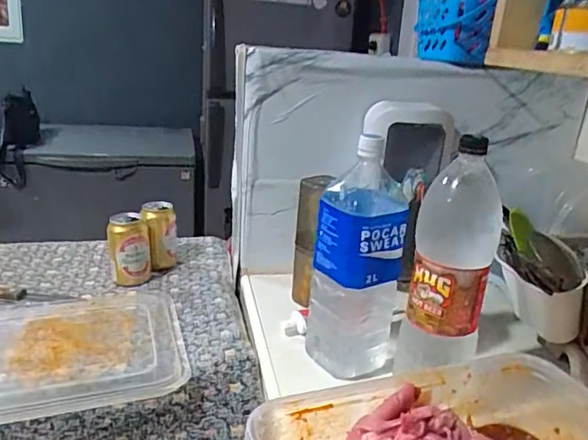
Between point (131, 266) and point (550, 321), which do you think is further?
point (131, 266)

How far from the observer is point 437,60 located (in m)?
0.919

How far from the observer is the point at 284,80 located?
0.869 m

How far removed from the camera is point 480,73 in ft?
3.017

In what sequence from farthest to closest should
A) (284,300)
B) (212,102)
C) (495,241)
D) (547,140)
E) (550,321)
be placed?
(212,102), (547,140), (284,300), (550,321), (495,241)

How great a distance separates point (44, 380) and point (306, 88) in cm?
57.0

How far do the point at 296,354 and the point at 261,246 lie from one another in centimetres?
23.6

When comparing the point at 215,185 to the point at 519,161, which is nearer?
the point at 519,161

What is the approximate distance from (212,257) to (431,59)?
21.34 inches

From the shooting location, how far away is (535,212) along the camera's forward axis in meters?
0.850

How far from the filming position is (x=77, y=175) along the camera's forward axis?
2.172 meters

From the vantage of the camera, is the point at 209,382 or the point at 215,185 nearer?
the point at 209,382

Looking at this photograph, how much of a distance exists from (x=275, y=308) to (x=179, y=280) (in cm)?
18.7

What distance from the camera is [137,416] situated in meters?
0.666

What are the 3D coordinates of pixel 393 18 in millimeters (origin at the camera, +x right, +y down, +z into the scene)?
(365, -740, 1977)

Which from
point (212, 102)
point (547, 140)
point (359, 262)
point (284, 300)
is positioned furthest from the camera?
point (212, 102)

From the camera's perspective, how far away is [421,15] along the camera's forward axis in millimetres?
976

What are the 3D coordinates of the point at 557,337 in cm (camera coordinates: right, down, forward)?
(36.0, 16.1, 73.5)

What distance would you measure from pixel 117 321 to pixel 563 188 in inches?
27.81

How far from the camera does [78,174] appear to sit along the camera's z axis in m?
2.165

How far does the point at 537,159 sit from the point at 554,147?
3.6 centimetres

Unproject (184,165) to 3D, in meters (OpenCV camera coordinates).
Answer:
(-0.441, -0.218, 2.171)

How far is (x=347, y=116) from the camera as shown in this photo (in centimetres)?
93.9
